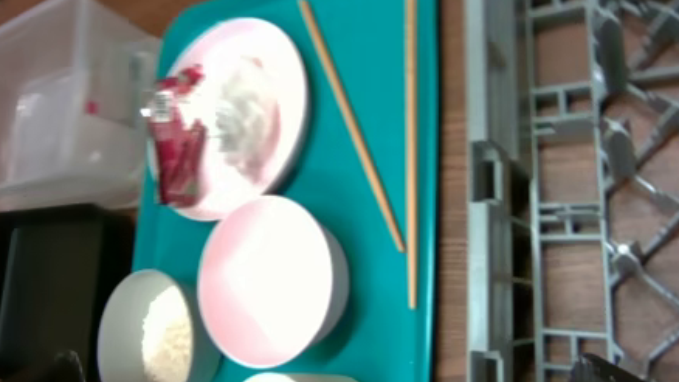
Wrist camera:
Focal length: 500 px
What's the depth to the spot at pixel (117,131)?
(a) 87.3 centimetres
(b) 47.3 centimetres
b
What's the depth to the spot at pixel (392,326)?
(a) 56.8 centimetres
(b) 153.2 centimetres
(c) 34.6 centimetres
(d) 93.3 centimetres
c
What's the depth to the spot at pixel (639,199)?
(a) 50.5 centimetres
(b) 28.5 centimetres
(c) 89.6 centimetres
b
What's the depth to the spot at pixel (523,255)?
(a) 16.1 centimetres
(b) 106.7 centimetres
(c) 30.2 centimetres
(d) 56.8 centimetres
c
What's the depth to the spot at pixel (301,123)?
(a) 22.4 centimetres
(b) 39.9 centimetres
b
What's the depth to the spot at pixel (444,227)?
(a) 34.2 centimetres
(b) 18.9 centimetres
a
